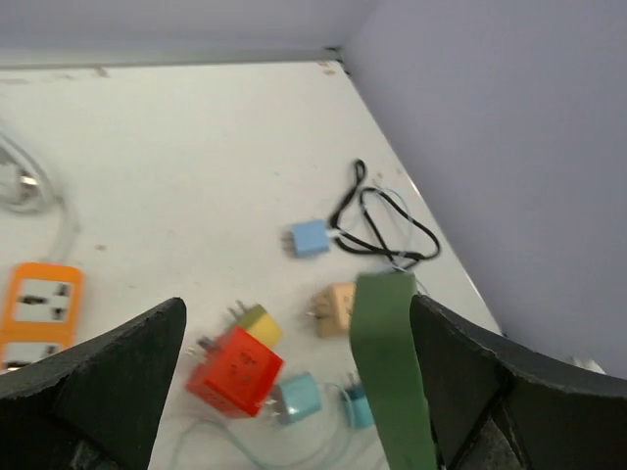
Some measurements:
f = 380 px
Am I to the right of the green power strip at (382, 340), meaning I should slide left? no
